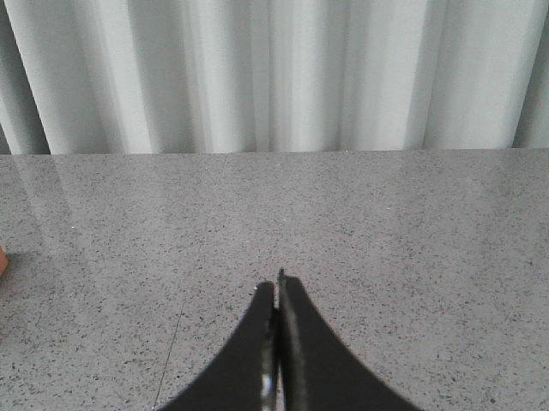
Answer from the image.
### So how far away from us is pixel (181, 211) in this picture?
about 519 millimetres

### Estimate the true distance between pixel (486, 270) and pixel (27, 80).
about 665 millimetres

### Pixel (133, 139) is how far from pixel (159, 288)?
about 339 millimetres

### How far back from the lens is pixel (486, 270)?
about 414 millimetres

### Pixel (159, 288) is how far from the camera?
about 400 millimetres

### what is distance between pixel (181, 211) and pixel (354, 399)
about 473 millimetres

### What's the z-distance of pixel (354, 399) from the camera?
about 63 millimetres

